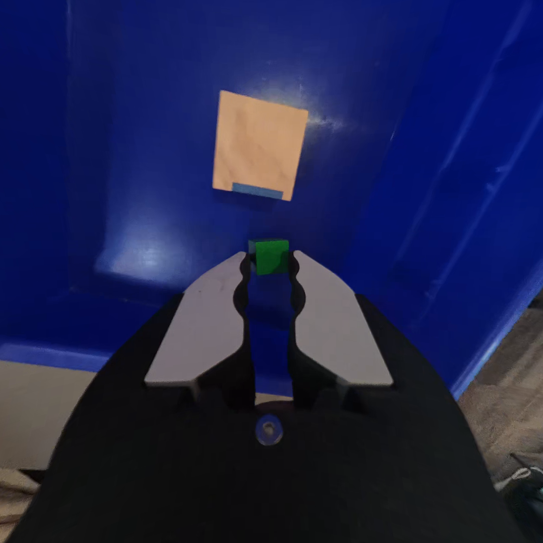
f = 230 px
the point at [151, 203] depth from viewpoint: 15 centimeters.
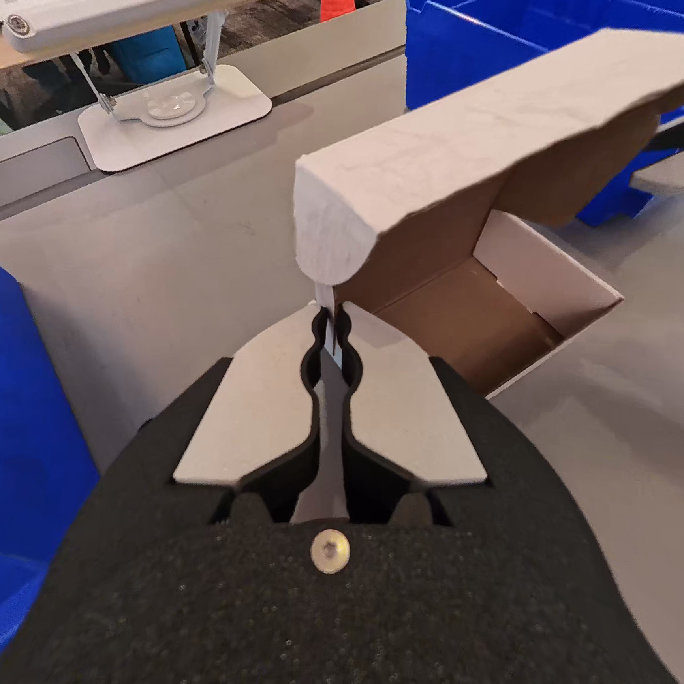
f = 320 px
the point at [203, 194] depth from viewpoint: 33 centimeters.
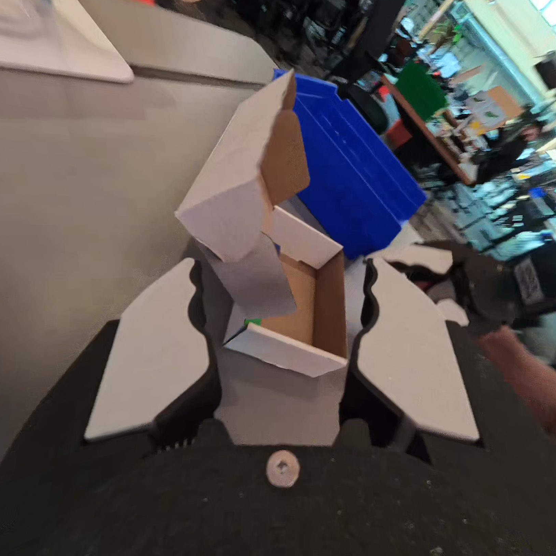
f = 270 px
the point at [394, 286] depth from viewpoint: 10 centimeters.
